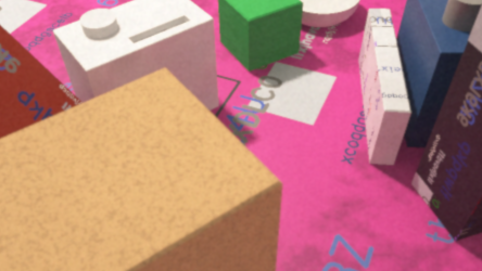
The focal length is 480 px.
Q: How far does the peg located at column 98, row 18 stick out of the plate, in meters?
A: 0.007
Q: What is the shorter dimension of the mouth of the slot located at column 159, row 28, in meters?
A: 0.008
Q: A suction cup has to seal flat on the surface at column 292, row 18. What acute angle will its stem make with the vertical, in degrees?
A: 90
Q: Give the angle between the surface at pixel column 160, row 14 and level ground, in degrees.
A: 0
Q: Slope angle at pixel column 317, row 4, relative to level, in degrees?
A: 0
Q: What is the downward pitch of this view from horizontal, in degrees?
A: 46
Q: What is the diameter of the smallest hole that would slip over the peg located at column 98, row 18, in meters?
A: 0.021
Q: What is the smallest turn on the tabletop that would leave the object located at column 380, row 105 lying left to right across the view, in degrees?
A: 84
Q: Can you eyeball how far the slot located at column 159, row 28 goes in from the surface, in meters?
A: 0.005
